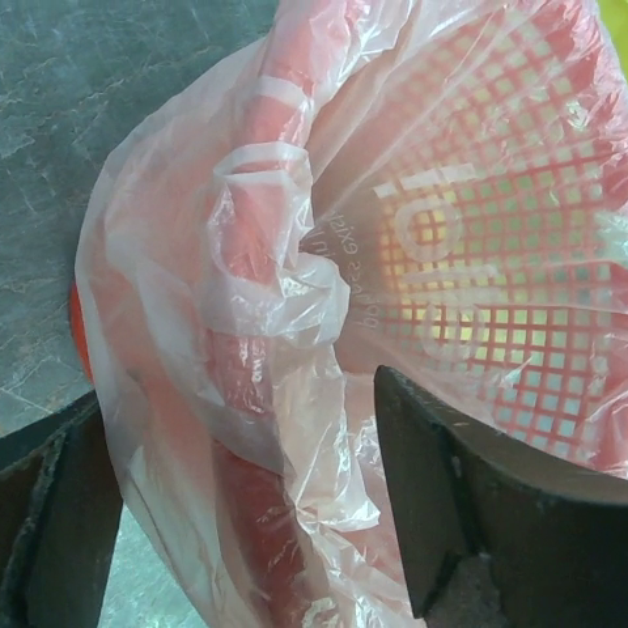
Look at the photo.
[request] Estimate the left/right move needed to align the gripper with the pink bag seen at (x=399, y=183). Use millimetres.
[reply] 79 mm right
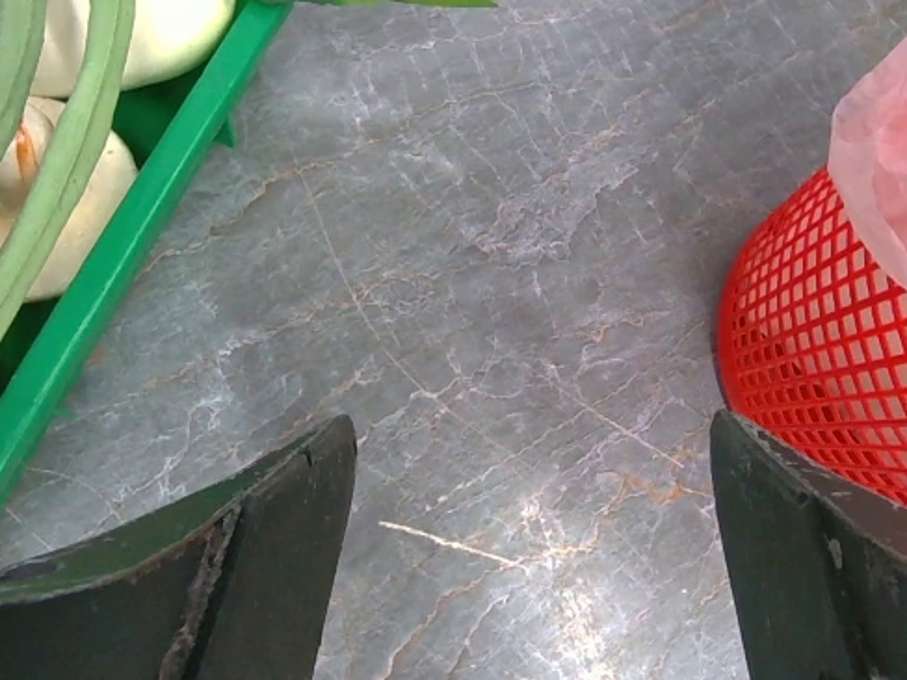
[request] Estimate the left/right move needed to align the gripper with the white vegetable seen at (x=184, y=13). Use millimetres.
[reply] 121 mm left
